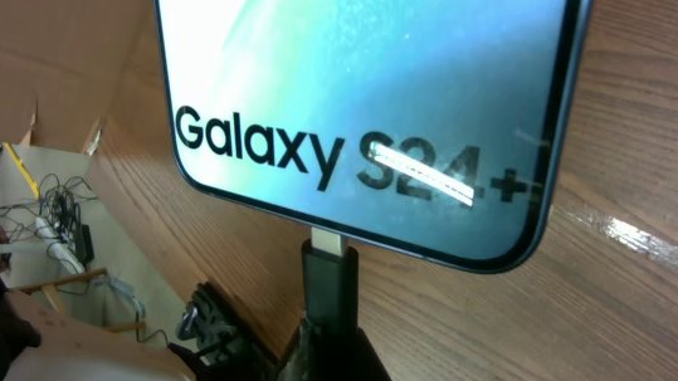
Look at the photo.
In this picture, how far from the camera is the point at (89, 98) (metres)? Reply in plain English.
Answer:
The point at (89, 98) sits 0.77 m from the camera.
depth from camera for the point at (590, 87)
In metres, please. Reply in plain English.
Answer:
Along the camera's viewing axis, the point at (590, 87) is 0.37 m out.
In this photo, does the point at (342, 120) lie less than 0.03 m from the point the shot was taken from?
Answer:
No
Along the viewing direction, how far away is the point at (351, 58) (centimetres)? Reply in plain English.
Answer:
Along the camera's viewing axis, the point at (351, 58) is 7 cm out.
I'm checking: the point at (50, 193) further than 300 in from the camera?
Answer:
No
